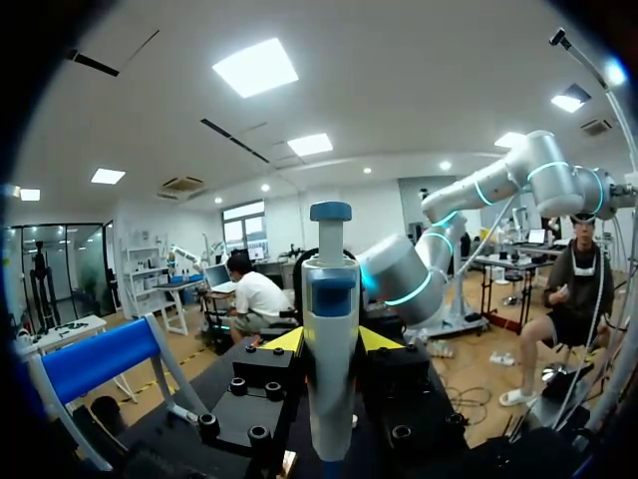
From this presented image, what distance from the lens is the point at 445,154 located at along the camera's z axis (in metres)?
3.39

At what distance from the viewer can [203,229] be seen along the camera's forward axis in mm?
5349

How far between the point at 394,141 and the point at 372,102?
1.26m

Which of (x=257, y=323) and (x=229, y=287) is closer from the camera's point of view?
(x=257, y=323)

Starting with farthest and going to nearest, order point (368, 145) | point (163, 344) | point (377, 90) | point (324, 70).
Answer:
point (368, 145) → point (377, 90) → point (324, 70) → point (163, 344)

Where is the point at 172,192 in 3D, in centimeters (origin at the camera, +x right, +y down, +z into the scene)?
(-337.2, -123.9, 352.6)

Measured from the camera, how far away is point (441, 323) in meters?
1.98

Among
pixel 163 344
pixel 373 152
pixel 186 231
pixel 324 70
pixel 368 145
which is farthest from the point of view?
pixel 186 231

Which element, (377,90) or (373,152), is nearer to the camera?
(377,90)

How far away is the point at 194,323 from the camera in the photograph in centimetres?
289.0

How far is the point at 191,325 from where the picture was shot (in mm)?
2795

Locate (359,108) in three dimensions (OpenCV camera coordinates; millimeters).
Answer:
(359, -1694, 2115)

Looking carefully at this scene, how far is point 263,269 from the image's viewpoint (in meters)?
5.44

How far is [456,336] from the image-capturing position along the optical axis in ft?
5.88

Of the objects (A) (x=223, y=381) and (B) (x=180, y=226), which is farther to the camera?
(B) (x=180, y=226)

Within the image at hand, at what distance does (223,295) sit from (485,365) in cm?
244.5

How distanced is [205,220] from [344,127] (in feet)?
16.04

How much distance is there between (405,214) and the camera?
5.14m

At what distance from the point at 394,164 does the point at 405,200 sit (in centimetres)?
134.9

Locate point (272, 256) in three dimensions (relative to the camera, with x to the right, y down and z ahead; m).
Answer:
(-1.534, 0.200, 5.590)

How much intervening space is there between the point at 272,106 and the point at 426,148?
9.397 feet

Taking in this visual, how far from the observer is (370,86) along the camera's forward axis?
66.46 inches

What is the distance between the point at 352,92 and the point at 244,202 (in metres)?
4.65
